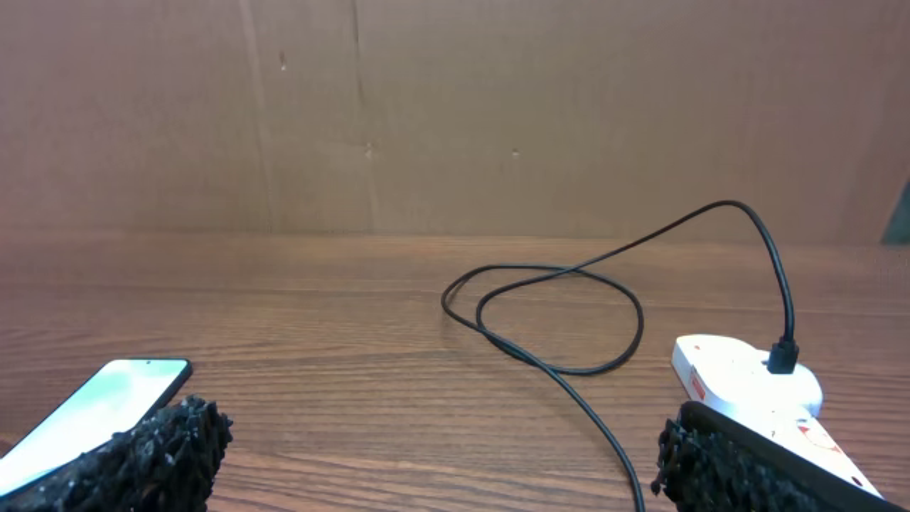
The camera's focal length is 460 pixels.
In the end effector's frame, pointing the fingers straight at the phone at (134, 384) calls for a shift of 25 centimetres to the left and 17 centimetres down.
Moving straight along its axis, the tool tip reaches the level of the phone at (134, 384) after 21 centimetres.
